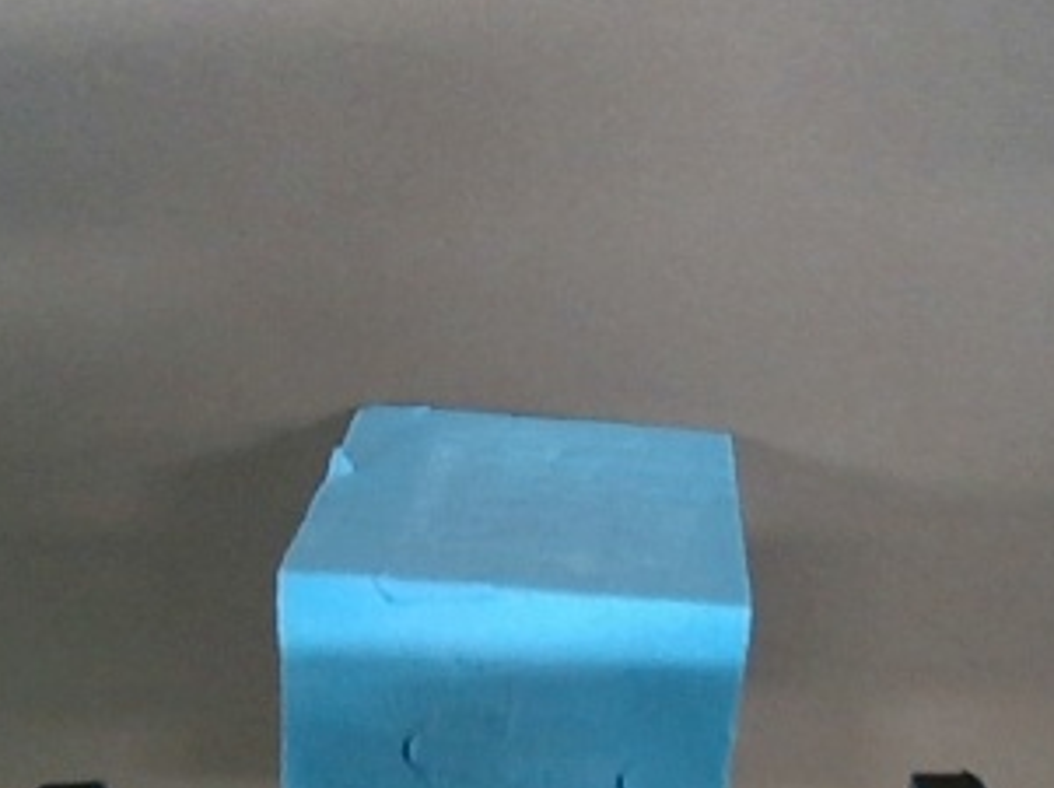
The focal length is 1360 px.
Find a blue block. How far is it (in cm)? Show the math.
Position in the image: (512, 691)
Opposite edges: (280, 678), (737, 715)
Size in pixels = sqrt((737 - 280)^2 + (715 - 678)^2) = 458 px
Physical size ≈ 5.3 cm
Distance = focal length * physical size / size in pixels = 1360 * 5.3 / 458 = 15.7 cm
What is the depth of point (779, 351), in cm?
21.4
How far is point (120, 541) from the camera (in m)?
0.229
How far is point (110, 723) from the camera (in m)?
0.241
